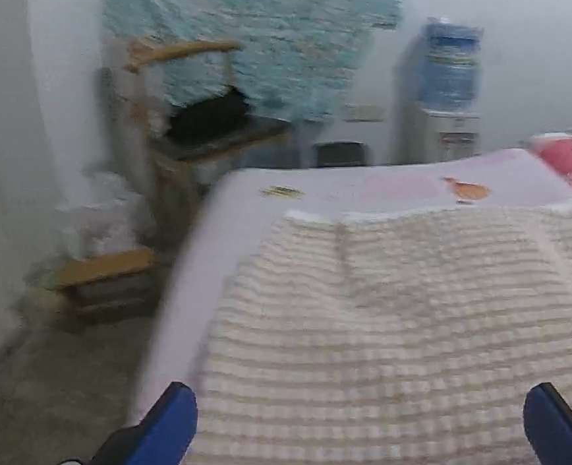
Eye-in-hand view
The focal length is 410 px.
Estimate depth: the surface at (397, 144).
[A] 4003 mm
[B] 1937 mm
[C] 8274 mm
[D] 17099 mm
B
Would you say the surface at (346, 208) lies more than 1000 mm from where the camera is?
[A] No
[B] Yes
A
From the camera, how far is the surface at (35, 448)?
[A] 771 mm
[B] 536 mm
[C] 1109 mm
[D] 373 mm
A
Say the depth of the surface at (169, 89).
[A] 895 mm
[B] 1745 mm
B
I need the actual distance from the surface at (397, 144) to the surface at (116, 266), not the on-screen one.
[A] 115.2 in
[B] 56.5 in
B
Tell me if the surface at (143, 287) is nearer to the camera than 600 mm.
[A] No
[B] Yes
A
